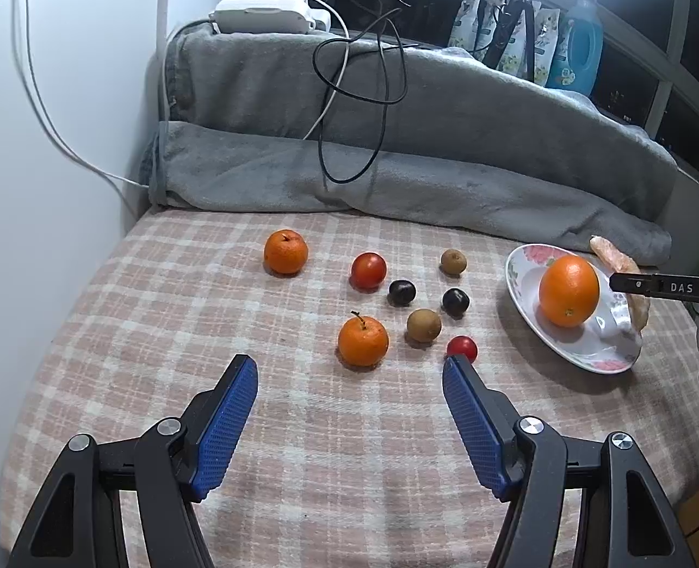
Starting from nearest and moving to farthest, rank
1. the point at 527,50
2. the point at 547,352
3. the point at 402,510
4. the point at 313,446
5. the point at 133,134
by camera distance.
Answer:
1. the point at 402,510
2. the point at 313,446
3. the point at 547,352
4. the point at 133,134
5. the point at 527,50

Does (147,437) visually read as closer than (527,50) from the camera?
Yes

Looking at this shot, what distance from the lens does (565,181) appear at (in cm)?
40.0

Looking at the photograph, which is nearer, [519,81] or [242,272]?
[242,272]

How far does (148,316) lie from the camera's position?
0.243m

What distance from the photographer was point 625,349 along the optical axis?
0.245m

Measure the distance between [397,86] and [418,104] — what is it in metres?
0.033

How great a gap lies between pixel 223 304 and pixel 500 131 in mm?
378

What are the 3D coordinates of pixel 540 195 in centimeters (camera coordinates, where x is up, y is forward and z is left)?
(11.9, 39.2, -26.1)

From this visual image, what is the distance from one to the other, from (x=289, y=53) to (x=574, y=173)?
0.418 m

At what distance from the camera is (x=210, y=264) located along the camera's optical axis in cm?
29.6

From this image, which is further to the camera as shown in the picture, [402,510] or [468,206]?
[468,206]

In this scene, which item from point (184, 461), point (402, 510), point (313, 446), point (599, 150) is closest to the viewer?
point (184, 461)

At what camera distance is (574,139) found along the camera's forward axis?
354 mm

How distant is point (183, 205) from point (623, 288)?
1.566ft

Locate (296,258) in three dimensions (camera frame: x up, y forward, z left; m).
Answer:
(0.022, 0.293, 0.047)

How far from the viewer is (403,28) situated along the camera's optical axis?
0.841 m

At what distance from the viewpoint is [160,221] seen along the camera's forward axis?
1.110 feet

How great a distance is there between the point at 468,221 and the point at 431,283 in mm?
123

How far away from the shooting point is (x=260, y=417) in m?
0.200

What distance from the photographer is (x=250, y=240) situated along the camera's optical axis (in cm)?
32.8

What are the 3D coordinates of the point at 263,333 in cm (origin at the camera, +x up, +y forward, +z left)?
(-3.8, 25.1, 6.7)

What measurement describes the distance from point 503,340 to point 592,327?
0.122 m
